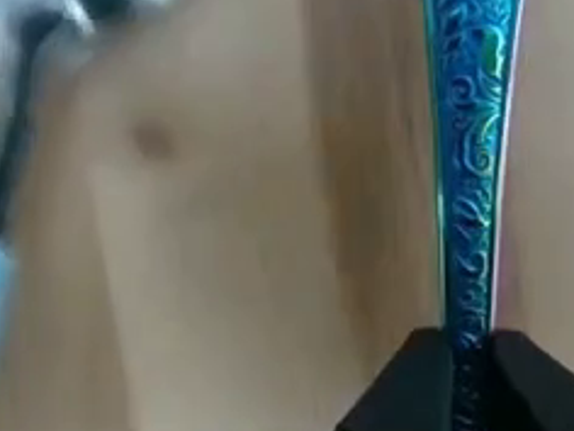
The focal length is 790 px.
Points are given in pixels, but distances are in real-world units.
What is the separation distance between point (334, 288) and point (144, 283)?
1.06 inches

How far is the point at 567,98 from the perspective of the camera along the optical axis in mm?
108

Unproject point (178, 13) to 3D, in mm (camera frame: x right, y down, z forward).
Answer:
(-14, -27, 110)

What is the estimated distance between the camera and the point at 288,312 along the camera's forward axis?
0.12 metres

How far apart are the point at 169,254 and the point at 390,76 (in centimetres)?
4.0

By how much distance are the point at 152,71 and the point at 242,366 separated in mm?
43

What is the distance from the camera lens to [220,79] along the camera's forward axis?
0.11m

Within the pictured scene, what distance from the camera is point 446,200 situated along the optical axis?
10.4cm

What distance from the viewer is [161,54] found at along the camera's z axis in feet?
0.37

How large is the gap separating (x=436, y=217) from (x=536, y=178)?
0.051 feet

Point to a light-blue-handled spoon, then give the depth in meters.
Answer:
[1, 171], 0.113 meters

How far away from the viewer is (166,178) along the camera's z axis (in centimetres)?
11.4

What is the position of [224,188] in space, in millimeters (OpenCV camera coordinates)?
(-8, -4, 114)

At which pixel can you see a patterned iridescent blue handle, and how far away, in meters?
[470, 49], 0.102 meters

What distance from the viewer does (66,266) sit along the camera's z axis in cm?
11.7

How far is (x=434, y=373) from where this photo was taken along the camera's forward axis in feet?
0.29
